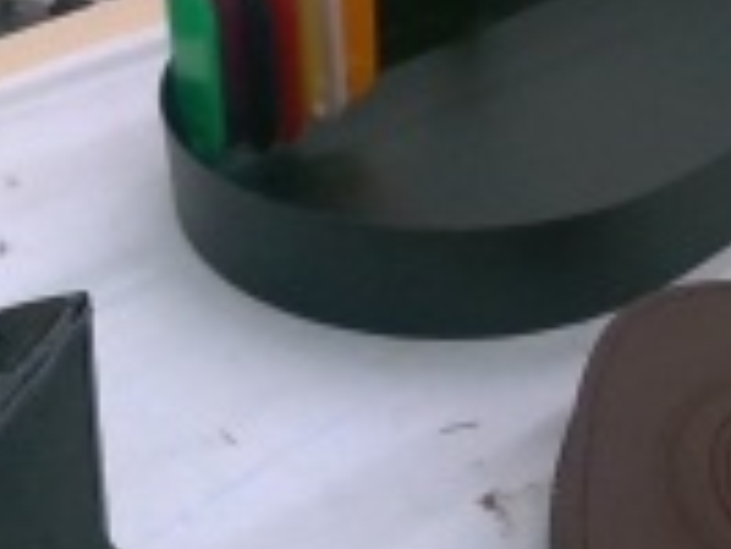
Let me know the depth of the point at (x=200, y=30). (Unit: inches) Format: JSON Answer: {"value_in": 12}
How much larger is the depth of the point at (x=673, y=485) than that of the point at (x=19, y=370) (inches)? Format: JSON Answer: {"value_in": 4}
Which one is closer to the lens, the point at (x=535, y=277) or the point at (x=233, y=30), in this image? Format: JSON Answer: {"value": "point at (x=535, y=277)"}
